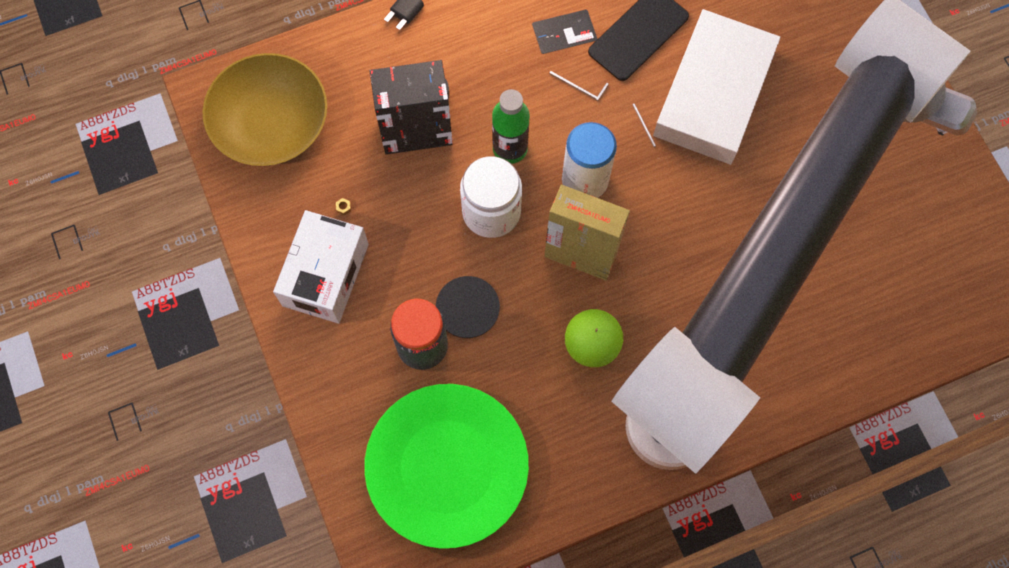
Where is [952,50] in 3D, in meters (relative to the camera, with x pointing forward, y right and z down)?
(1.070, 0.425, -0.221)

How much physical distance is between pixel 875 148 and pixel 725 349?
257 mm

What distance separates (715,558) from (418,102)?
2.242 ft

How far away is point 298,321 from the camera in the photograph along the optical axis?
5.009ft

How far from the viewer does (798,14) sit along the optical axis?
5.487ft

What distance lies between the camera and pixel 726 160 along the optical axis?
159.1 centimetres

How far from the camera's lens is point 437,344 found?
1.42 m

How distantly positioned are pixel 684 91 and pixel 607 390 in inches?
17.12

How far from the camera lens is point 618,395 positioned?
0.95 meters

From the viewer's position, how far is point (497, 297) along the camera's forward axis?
153.4 centimetres

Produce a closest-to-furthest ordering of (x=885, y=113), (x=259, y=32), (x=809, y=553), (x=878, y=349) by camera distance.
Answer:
(x=885, y=113), (x=878, y=349), (x=809, y=553), (x=259, y=32)

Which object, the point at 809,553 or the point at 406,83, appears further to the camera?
the point at 809,553

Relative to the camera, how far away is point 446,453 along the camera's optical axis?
147.0cm

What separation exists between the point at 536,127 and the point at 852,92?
619mm

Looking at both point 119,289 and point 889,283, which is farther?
point 119,289

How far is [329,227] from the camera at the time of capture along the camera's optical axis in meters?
1.50

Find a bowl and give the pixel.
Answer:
(264, 109)

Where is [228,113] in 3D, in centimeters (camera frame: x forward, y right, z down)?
(160.6, -39.2, -24.2)

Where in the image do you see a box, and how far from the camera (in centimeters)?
[584,232], 140.9 centimeters
